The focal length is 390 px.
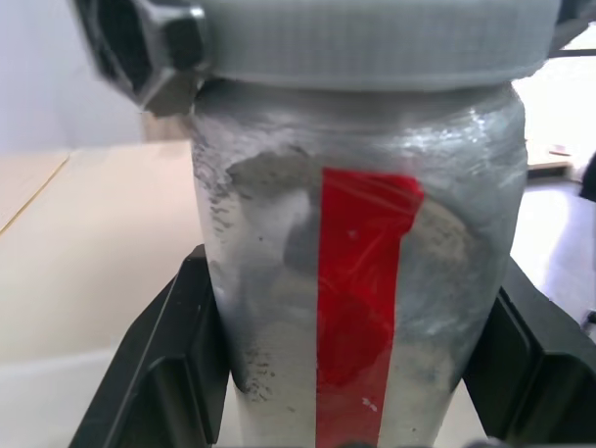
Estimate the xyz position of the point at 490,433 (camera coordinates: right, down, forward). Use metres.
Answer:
(0.035, 0.038, 0.068)

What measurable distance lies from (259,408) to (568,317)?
0.056 metres

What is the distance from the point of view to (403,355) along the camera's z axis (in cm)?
6.0

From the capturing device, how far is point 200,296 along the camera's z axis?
0.066 meters

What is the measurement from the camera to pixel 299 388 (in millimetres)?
65

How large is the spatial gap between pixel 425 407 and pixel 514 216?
3.8 cm

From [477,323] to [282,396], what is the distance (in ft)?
0.116

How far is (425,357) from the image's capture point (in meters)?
0.062

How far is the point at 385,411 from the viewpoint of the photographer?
0.067m

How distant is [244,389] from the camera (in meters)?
0.073

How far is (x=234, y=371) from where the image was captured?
7.3 cm

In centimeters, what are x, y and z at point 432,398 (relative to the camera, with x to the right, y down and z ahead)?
(2.4, 3.2, 6.9)

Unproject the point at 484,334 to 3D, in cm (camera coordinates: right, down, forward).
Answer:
(3.3, 2.0, 6.7)

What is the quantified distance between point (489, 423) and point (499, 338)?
0.017 m

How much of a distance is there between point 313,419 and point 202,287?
0.101ft

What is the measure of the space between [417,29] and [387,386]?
0.054m

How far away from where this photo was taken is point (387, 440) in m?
0.071

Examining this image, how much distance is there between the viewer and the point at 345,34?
4.9 centimetres
